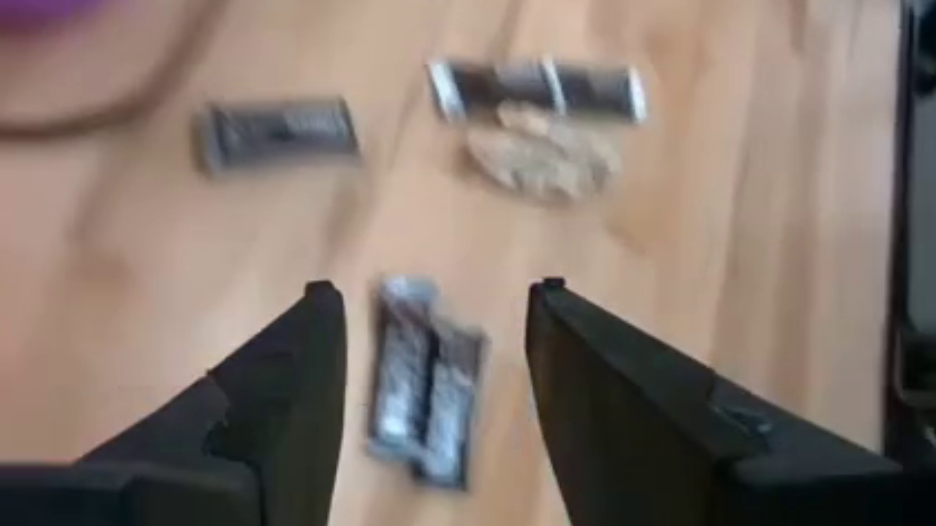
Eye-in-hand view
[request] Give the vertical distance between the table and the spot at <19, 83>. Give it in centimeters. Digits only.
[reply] 0.0
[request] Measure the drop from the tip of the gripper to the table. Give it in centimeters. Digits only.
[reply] 23.9
